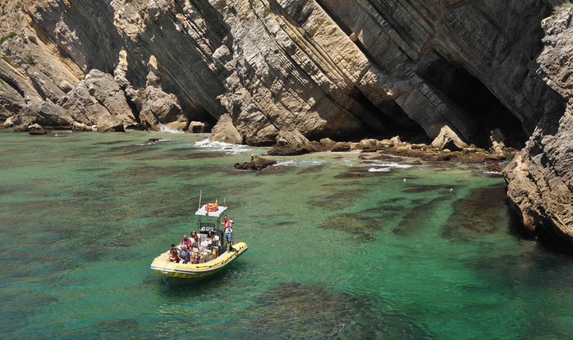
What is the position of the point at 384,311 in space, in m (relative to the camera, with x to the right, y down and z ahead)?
(2.94, 4.25, 15.76)

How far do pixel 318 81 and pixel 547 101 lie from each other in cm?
2304

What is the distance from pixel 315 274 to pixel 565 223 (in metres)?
9.40

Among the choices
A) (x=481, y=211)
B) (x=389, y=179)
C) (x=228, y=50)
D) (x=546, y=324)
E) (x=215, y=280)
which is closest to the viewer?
(x=546, y=324)

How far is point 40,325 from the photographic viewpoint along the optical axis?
49.2 ft

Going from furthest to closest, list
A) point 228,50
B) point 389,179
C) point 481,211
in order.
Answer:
point 228,50 → point 389,179 → point 481,211

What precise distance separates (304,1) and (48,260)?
3111 centimetres

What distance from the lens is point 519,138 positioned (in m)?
39.2

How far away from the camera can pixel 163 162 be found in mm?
41219

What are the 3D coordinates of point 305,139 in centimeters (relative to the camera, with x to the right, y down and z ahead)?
(161, -259, 4431)

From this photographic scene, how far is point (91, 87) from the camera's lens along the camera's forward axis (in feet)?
232

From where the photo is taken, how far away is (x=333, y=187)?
30.8 m

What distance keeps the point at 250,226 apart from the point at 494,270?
34.8 ft

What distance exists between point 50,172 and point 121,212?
13.9 metres

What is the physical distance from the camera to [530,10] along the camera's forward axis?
33.3 m

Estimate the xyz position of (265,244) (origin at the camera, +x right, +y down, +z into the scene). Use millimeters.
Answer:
(-879, 3064, 21656)

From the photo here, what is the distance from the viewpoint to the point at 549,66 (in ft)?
70.5

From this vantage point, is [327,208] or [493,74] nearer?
[327,208]

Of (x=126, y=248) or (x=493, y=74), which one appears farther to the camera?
(x=493, y=74)

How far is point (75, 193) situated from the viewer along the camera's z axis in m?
30.5

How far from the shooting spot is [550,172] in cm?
2069

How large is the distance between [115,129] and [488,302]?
5797cm
